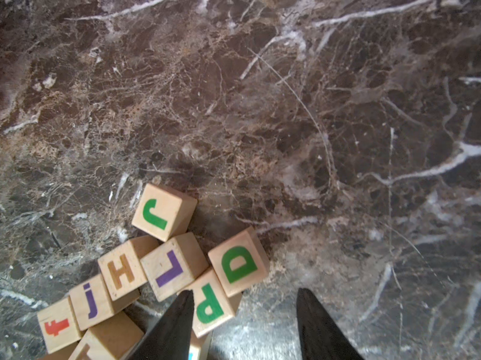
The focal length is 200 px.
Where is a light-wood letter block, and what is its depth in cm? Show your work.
Pixel: (239, 259)
Edges: (217, 273), (264, 250)
Apparent size = √((264 − 217)² + (273 − 250)²) = 52 px
Physical size ≈ 3.3 cm
Distance from the camera = focal length × physical size ÷ apparent size = 200 × 3.3 ÷ 52 = 12.7 cm
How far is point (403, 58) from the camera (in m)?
0.149
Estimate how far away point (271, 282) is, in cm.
15.2
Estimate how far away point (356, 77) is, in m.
0.154
